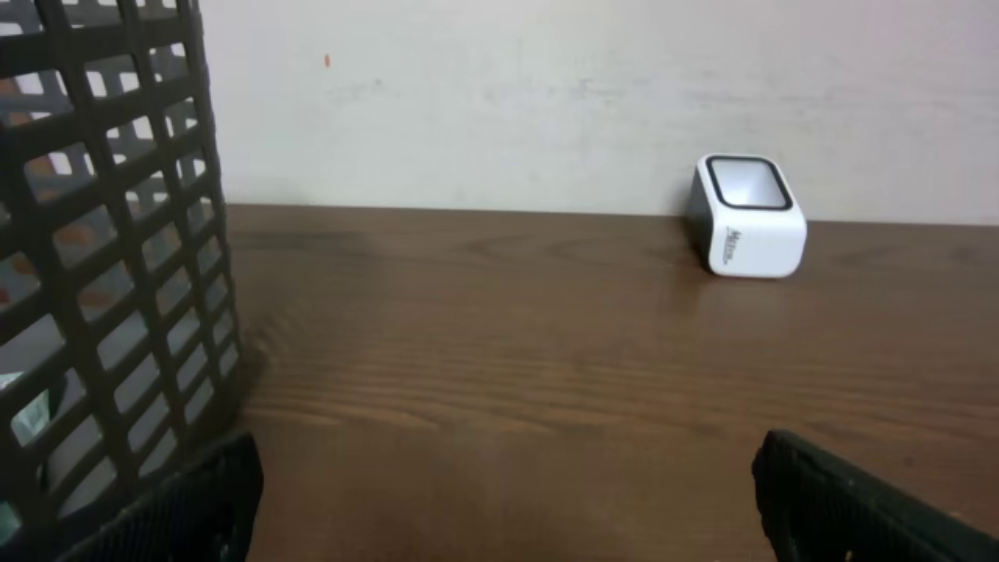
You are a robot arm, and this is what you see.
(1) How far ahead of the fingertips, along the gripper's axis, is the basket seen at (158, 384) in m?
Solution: about 0.114 metres
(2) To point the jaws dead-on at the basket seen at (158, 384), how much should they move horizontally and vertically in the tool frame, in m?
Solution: left 0.157 metres, then down 0.071 metres
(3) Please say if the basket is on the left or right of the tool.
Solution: left
